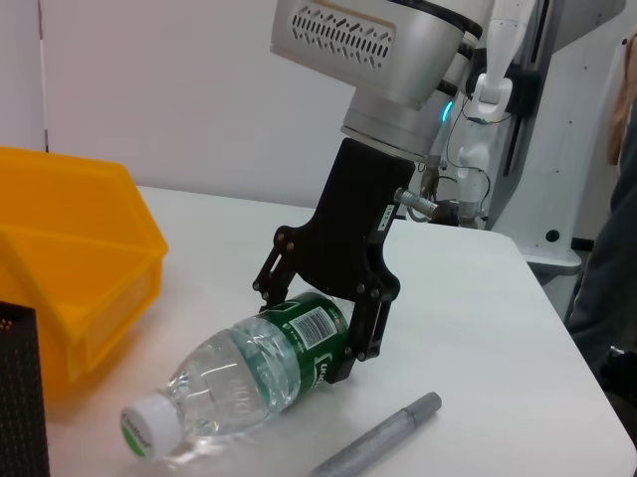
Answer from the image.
Q1. how much deeper in the frame is the spot at (585, 24) than the spot at (182, 430)
I need it in millimeters.
A1. 1514

Q2. how much deeper in the frame is the spot at (487, 99) than the spot at (285, 51)
I need it in millimeters.
A2. 1486

Q3. how much deeper in the frame is the spot at (450, 210) than the spot at (149, 321)
I need it in millimeters.
A3. 1605

Q4. Quick one: depth of the spot at (267, 32) in millimeters?
A4. 716

